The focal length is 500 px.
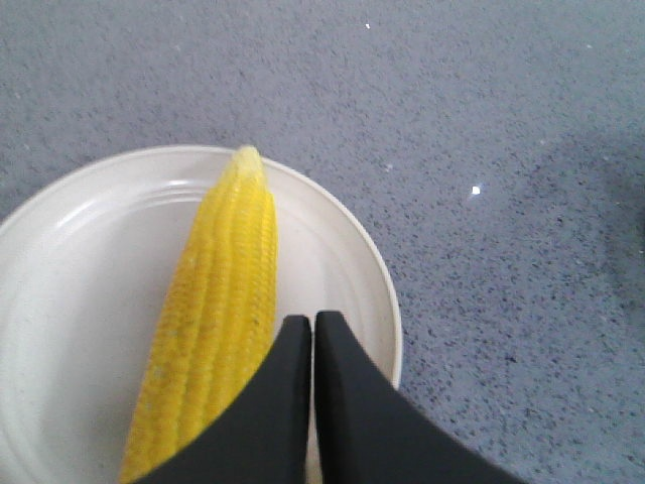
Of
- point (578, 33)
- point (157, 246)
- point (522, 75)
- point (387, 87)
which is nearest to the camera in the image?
point (157, 246)

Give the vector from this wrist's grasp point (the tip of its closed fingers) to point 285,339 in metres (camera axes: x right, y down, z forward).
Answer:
(-0.005, -0.006, -0.020)

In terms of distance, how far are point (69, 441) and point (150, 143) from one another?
17.4cm

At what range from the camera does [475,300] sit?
10.82 inches

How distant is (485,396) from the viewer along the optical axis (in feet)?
0.800

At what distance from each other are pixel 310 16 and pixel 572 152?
228 mm

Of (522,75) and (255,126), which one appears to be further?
(522,75)

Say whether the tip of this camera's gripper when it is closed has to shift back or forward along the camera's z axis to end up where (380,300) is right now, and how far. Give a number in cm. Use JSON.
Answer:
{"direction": "forward", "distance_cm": 12.4}

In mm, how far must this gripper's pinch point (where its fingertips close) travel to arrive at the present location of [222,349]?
85

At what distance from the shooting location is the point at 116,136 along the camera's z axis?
1.017 feet

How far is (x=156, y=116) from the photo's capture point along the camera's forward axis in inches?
12.79

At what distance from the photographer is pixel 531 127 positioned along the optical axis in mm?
368

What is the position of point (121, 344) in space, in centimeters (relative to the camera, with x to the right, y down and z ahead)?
(-8.7, 5.8, 22.9)

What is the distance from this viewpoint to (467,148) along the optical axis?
0.346 m

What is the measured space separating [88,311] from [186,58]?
203 mm

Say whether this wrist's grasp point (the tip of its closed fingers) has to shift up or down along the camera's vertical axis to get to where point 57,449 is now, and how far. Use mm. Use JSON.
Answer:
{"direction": "down", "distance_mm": 61}

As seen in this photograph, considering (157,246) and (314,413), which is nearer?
(314,413)

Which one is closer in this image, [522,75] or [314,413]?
[314,413]

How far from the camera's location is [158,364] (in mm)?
194

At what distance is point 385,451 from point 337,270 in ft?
0.636

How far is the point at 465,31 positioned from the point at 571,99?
0.344 feet

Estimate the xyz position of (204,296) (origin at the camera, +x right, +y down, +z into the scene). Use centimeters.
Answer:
(-4.5, 3.3, 20.8)

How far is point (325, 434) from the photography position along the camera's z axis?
95 mm

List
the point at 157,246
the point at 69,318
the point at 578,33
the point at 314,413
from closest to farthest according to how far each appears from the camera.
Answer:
the point at 314,413, the point at 69,318, the point at 157,246, the point at 578,33

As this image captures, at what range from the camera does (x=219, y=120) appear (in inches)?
13.00

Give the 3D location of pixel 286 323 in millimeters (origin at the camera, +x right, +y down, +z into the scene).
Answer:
(-5, 23, 110)

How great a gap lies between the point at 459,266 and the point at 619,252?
0.349 ft
